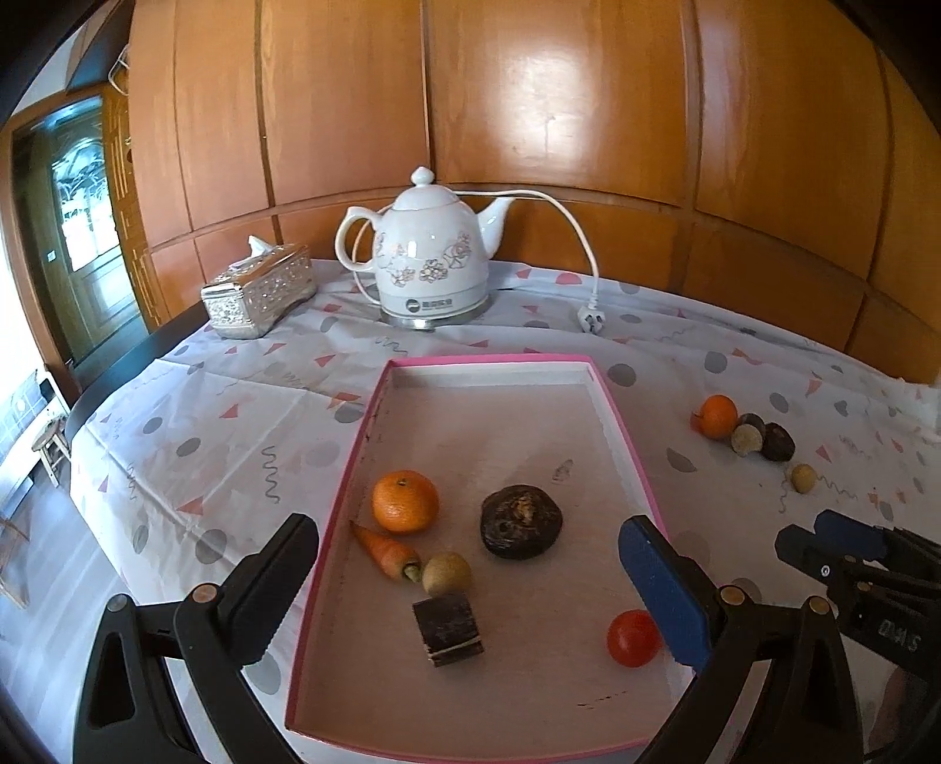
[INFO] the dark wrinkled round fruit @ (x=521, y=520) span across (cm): 4.7
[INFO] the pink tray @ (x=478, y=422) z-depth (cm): 29.0
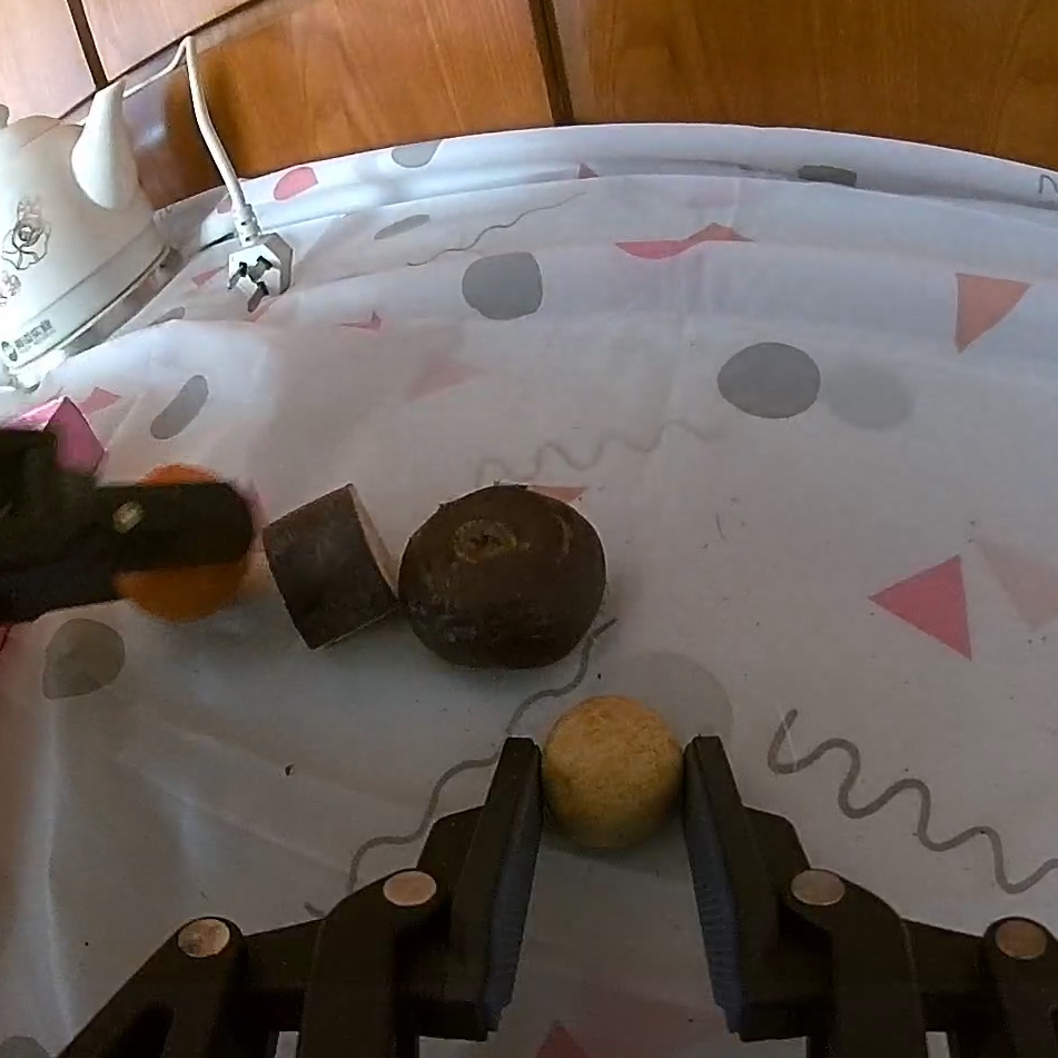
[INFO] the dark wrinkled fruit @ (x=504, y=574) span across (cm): 4.3
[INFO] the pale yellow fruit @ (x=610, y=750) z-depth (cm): 11.0
